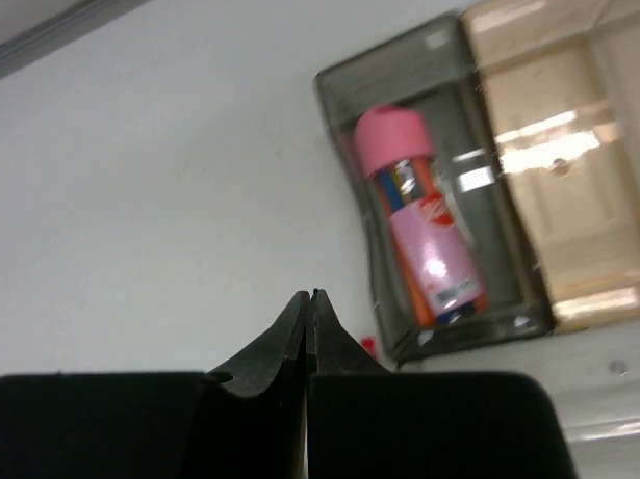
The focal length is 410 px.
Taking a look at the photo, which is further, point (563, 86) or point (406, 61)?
point (563, 86)

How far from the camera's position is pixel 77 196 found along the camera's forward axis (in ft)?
1.173

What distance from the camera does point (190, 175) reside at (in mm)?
322

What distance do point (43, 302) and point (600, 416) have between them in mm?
429

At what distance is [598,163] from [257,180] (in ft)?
0.719

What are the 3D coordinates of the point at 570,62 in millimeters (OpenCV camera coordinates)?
(150, -106, 243)

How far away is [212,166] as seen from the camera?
12.47 inches

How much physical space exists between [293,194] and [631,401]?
0.239 m

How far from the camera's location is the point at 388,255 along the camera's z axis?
0.750 ft

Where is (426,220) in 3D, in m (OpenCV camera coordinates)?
(0.057, -0.010, 0.220)

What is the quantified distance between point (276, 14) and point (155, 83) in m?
0.114

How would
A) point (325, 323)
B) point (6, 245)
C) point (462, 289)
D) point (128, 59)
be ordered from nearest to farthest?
point (325, 323) → point (462, 289) → point (128, 59) → point (6, 245)

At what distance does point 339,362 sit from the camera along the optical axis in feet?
0.269

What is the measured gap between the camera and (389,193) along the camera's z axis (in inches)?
9.10

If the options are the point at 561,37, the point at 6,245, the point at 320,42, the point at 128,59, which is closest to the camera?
the point at 561,37

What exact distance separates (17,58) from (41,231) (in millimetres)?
170

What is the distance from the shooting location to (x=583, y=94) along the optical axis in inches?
9.46

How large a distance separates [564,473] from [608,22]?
287 millimetres

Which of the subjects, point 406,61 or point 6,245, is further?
point 6,245

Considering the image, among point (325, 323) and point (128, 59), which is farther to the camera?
point (128, 59)

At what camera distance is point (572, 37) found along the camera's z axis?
0.235 meters

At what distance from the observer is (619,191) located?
23.1cm

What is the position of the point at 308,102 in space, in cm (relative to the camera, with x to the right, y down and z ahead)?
(-0.8, -9.8, 29.5)
